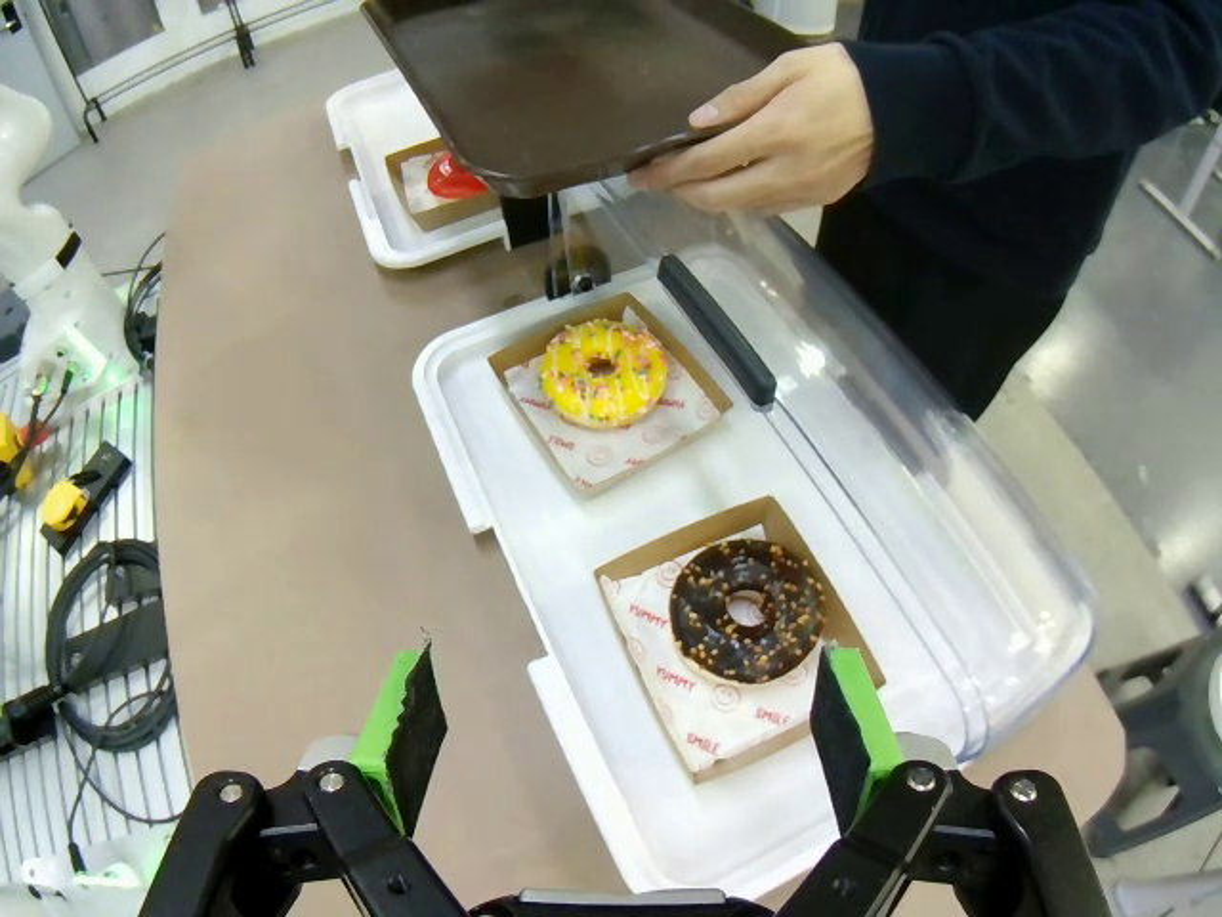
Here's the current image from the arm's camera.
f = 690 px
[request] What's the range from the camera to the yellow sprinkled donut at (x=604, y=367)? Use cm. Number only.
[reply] 50.9
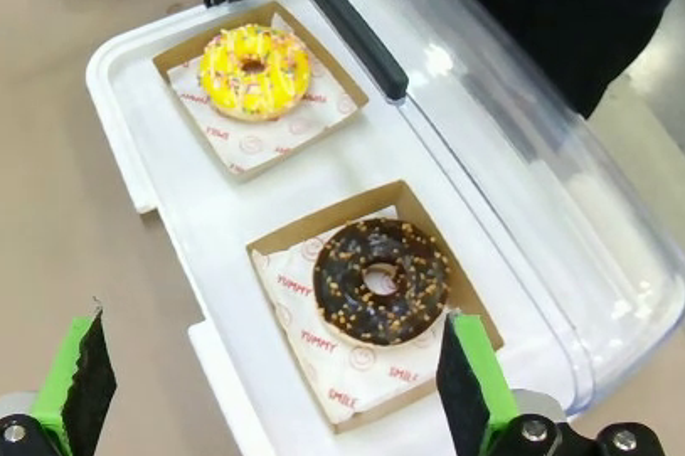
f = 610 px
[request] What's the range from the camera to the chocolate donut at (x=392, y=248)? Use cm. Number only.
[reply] 41.0
